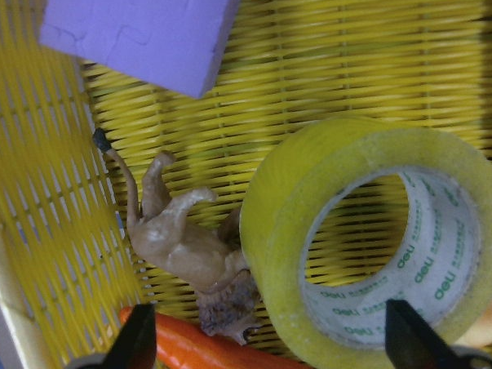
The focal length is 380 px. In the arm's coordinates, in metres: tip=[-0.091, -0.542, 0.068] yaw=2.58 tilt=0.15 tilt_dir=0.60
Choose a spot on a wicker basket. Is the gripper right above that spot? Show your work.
Wicker basket: at (386, 48)
Going straight down, the gripper lands at: (268, 310)
Gap right in the image ≈ 0.059 m
Gap up in the image ≈ 0.108 m
Image right, in the arm's axes = (cos(yaw), sin(yaw)) = (cos(2.58), sin(2.58)) = (-0.846, 0.533)
Image up, in the arm's axes = (-sin(yaw), cos(yaw)) = (-0.533, -0.846)
Move = gap right · image right + gap up · image up = 0.059 · (-0.846, 0.533) + 0.108 · (-0.533, -0.846) = (-0.107, -0.060) m
Target = tip + move = (-0.091, -0.542) + (-0.107, -0.060) = (-0.198, -0.602) m
Length of the move = √((-0.107)² + (-0.060)²) = 0.123 m
Lined up (within 0.02 m)? 0.123 ≥ 0.02, so no
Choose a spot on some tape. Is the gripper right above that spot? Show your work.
Tape: at (442, 268)
Going straight down, the gripper lands at: (268, 310)
Gap right in the image ≈ 0.081 m
Gap up in the image ≈ 0.008 m
Image right, in the arm's axes = (cos(yaw), sin(yaw)) = (cos(2.58), sin(2.58)) = (-0.846, 0.533)
Image up, in the arm's axes = (-sin(yaw), cos(yaw)) = (-0.533, -0.846)
Move = gap right · image right + gap up · image up = 0.081 · (-0.846, 0.533) + 0.008 · (-0.533, -0.846) = (-0.073, 0.036) m
Target = tip + move = (-0.091, -0.542) + (-0.073, 0.036) = (-0.164, -0.506) m
Length of the move = √((-0.073)² + 0.036²) = 0.081 m
Lined up (within 0.02 m)? 0.081 ≥ 0.02, so no
